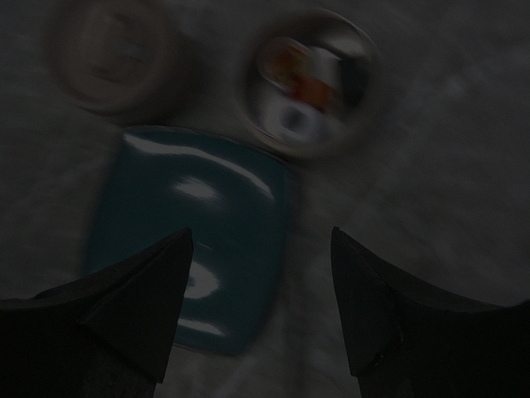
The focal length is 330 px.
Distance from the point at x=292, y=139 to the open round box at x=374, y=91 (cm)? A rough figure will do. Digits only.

7

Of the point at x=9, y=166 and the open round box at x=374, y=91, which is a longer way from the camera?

point at x=9, y=166

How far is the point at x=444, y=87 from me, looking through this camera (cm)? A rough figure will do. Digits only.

29

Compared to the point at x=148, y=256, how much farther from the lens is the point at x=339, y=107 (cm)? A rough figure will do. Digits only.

15

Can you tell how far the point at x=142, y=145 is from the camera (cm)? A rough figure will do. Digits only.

30

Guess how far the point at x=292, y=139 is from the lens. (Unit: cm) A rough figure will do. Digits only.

26

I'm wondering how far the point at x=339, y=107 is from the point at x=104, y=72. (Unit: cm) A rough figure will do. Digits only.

20

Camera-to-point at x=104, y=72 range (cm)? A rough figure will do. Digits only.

27

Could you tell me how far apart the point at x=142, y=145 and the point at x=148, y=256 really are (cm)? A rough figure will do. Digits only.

22

